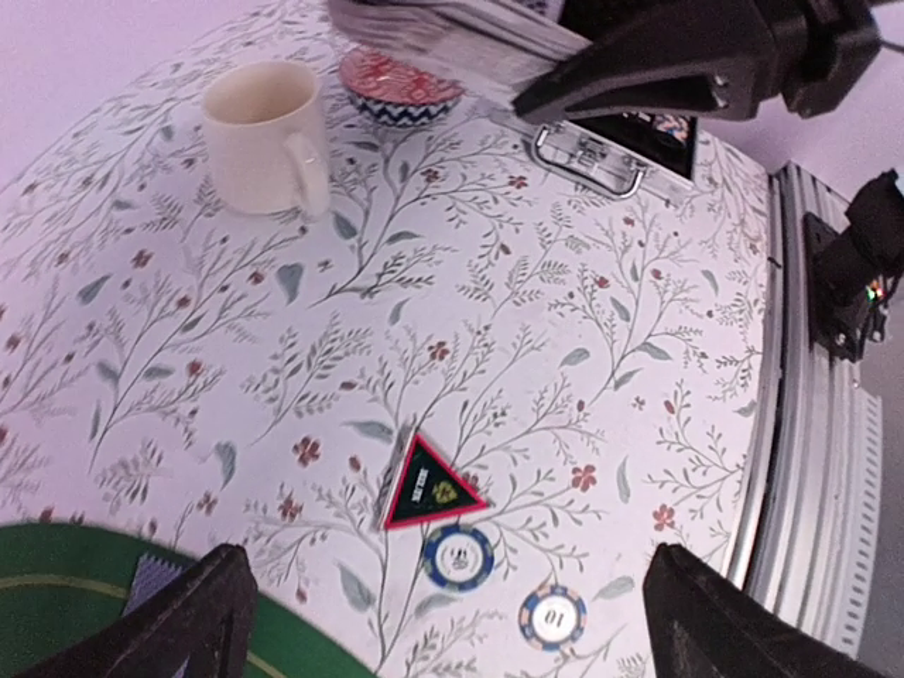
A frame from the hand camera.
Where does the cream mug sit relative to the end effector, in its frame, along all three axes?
12.0 cm left, then 8.6 cm up, then 24.5 cm forward

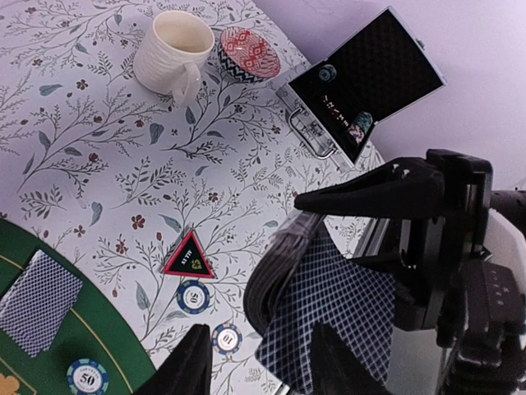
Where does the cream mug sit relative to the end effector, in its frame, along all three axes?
10.3 cm left, then 12.8 cm up, then 35.4 cm forward

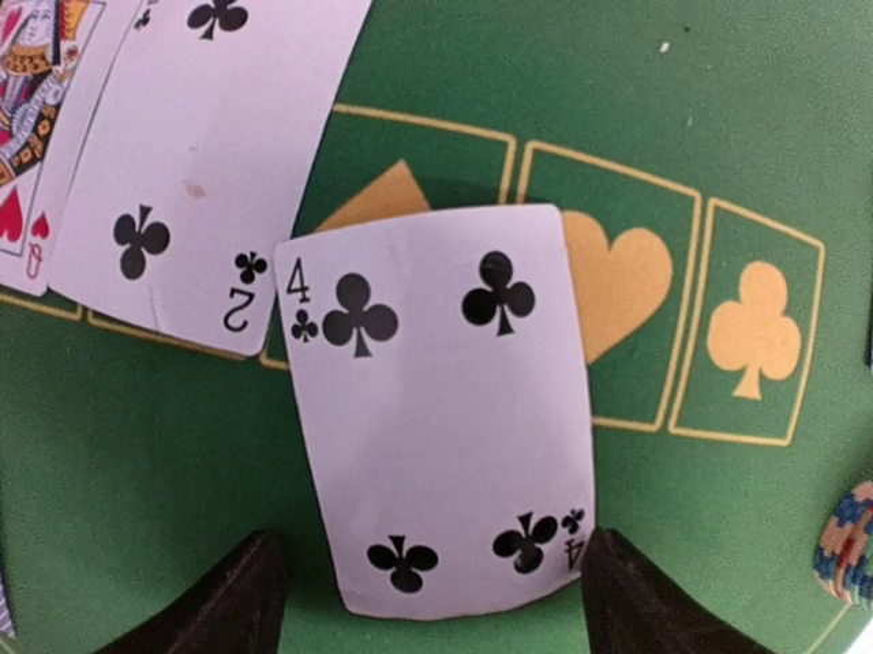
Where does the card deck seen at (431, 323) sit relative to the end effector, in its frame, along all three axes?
0.1 cm left, then 5.0 cm up, then 1.5 cm forward

